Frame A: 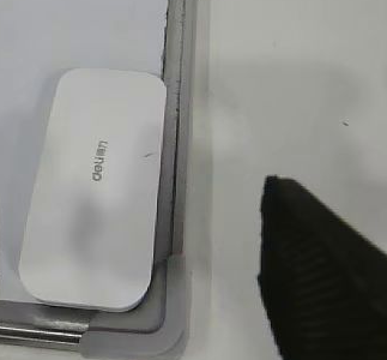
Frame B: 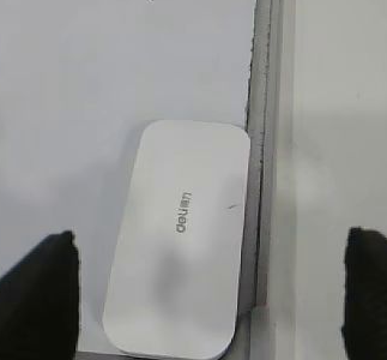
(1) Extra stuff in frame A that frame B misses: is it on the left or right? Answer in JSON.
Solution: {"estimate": "right"}
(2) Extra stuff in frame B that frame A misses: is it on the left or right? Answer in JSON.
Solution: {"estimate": "left"}
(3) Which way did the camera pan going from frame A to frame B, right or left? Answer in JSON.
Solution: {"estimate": "left"}
